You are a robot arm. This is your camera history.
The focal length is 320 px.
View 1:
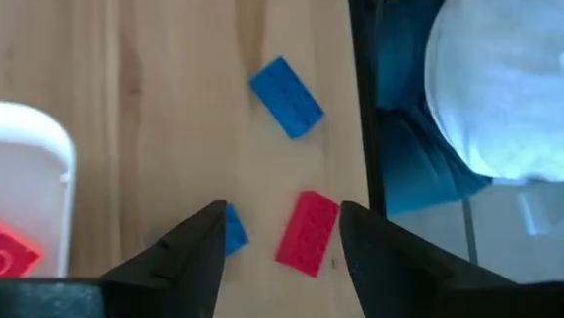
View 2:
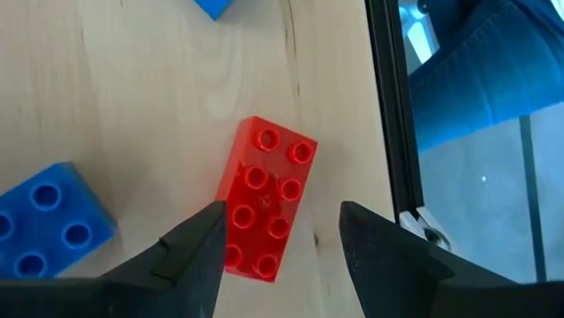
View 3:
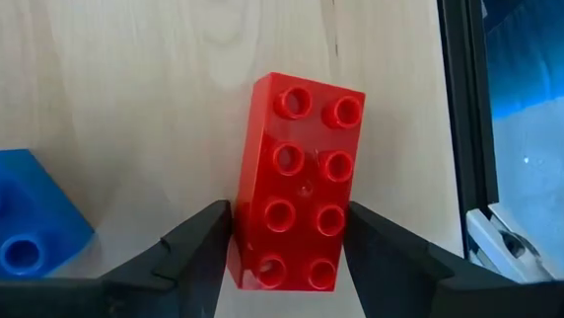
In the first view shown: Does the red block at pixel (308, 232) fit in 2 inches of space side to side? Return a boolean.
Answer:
true
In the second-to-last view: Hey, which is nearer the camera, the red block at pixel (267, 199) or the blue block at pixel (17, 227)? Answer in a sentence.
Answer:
The blue block is closest.
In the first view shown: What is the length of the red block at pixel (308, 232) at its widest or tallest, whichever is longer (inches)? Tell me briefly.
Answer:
Estimated 2.6 inches.
